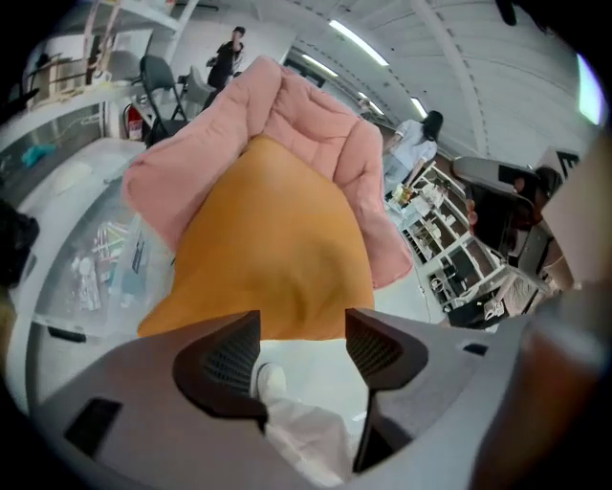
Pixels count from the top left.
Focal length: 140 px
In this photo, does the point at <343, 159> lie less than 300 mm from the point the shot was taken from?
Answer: No.
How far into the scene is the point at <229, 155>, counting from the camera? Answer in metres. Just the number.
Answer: 0.245
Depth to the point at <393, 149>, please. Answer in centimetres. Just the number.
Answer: 124.1
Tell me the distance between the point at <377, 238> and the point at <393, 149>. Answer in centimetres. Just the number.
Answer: 149.4
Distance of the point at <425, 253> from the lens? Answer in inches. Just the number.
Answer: 115.6
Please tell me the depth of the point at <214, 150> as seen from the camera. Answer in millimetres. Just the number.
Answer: 212
